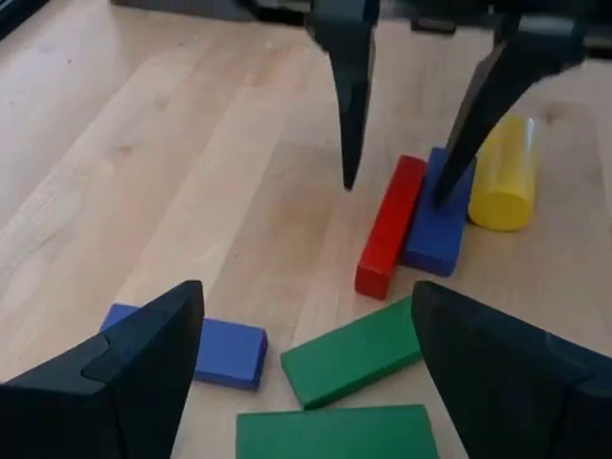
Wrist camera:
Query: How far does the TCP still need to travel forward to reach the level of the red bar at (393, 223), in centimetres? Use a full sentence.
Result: The gripper's remaining advance to be level with the red bar at (393, 223) is 9 cm.
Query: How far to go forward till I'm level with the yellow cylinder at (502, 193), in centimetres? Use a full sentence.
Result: The fingertips would come level with the yellow cylinder at (502, 193) after a forward move of 10 cm.
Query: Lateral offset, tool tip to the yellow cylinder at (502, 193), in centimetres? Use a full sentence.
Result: Measured sideways from the fingers, the position of the yellow cylinder at (502, 193) is 10 cm to the right.
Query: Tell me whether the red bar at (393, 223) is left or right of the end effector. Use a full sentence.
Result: The lateral correction needed for the red bar at (393, 223) is to the right.
